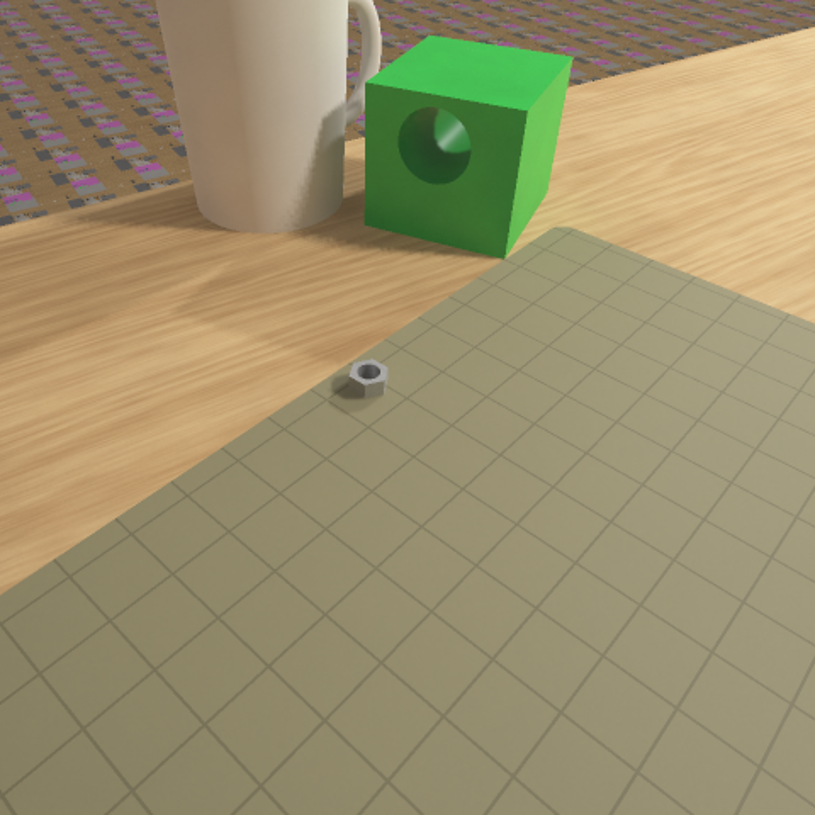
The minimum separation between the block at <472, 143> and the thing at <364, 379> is 10 centimetres.
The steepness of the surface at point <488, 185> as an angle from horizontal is 90°.
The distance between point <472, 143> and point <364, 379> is 12 centimetres.
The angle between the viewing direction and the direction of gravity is 47°.
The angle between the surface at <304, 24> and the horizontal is 88°.
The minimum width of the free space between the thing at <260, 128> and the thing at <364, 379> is 11 centimetres.
